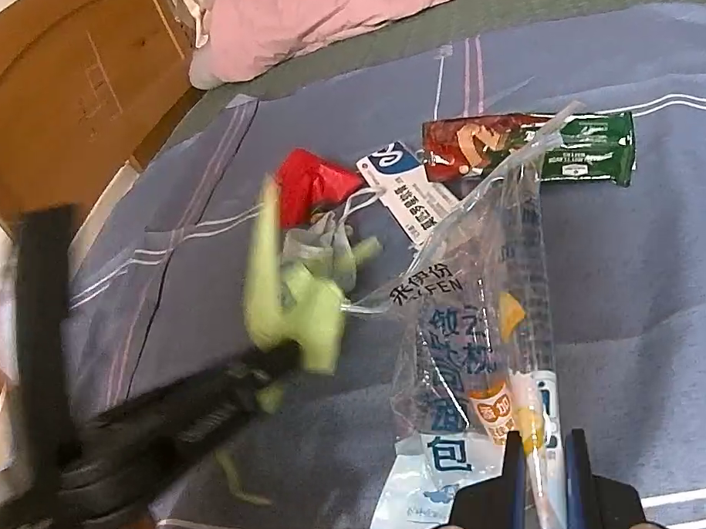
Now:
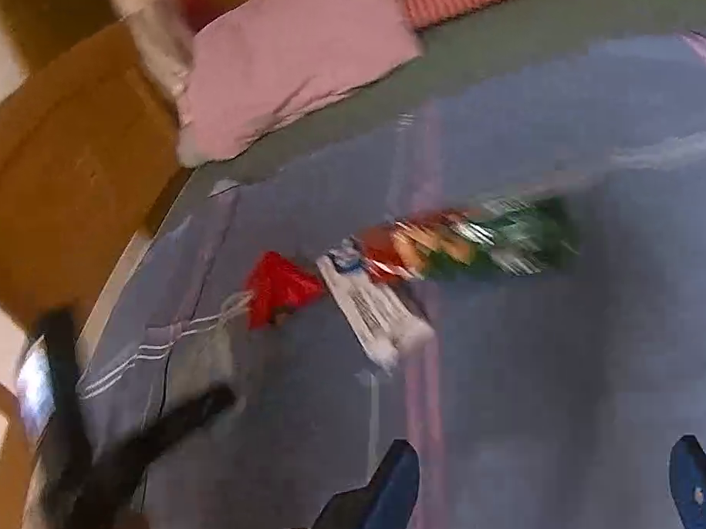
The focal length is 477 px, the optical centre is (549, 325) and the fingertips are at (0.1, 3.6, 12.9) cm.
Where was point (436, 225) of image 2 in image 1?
[499, 127]
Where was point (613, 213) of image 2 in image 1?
[675, 142]
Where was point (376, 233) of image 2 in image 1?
[438, 126]
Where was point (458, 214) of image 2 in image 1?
[522, 119]
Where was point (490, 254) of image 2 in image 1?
[556, 159]
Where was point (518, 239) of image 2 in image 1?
[585, 148]
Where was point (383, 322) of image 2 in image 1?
[436, 218]
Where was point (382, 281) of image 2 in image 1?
[437, 177]
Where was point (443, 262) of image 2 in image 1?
[505, 162]
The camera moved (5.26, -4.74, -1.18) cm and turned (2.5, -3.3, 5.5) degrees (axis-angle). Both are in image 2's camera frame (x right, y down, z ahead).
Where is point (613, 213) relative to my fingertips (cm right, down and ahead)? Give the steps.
In image 1: (675, 142)
Lens distortion: too large to triangulate
Estimated depth ≈ 33.9 cm
Right of the camera ≈ 4.7 cm
Down from the camera ≈ -8.2 cm
From the fingertips = (right, down, depth) − fingertips = (4.7, -8.2, 33.9) − (0.1, 3.6, 12.9) = (4.6, -11.8, 21.0) cm
If I closed now, would that point be between the fingertips? no
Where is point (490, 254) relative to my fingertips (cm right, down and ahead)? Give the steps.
In image 1: (556, 159)
Lens distortion: small
Corrected for the turn = (556, 159) rotated by (-2.5, 3.3, -5.5) degrees = (568, 181)
Parallax in x = 568 − 490 = 78 px
Pixels from centre = 568 − 549 = 19 px
Depth = (focal length × move right − pixels from centre × move ahead) / parallax = (477 × 5.26 − 19 × (-1.18)) / 78 = (2509.02 − (-22.42)) / 78 = 2531.44 / 78 = 32.5 cm
Right of the camera = (x − centre x) × depth / focal length = (490 − 549) × 32.5 / 477 = -4.0 cm
Down from the camera = (y − centre y) × depth / focal length = (254 − 325) × 32.5 / 477 = -4.8 cm
From the fingertips = (right, down, depth) − fingertips = (-4.0, -4.8, 32.5) − (0.1, 3.6, 12.9) = (-4.1, -8.4, 19.6) cm
If I closed now, would that point be between the fingertips? no
